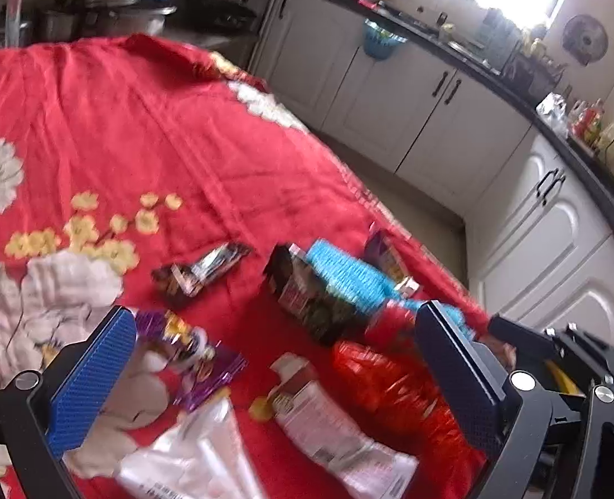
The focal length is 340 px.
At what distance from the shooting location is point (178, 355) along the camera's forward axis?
0.17 meters

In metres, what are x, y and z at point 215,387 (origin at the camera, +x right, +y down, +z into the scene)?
(-0.056, 0.090, 0.202)

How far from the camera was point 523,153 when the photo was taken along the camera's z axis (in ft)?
3.97

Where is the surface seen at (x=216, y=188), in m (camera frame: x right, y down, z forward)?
(-0.085, -0.057, 0.311)

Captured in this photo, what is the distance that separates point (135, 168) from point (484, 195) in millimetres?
1553

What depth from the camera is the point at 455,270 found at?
4.634 feet

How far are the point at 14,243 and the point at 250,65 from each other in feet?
5.03

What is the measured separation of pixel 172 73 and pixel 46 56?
0.20 m

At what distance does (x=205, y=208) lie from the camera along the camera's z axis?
291 millimetres

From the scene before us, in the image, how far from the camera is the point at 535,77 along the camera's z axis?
1382mm

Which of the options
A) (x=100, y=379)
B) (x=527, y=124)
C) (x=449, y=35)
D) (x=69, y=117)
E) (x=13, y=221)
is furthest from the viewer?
(x=449, y=35)

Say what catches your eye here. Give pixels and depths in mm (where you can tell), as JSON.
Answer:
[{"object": "red floral cloth", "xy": [138, 123], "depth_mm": 329}, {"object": "white-and-red sachet", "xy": [338, 430], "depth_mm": 192}, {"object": "clear white plastic pack", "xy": [214, 469]}, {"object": "dark candy bar wrapper", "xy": [198, 268], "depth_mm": 242}, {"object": "purple wrapper", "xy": [202, 363], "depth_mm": 185}, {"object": "dark packet", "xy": [299, 297], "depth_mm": 254}]

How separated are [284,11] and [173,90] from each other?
119.2 centimetres

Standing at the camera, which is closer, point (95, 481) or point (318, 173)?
point (95, 481)

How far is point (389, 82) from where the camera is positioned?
52.02 inches

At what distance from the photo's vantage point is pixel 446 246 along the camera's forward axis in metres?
1.50

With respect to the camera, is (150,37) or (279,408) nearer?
(279,408)

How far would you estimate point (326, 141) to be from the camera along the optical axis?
160.3cm
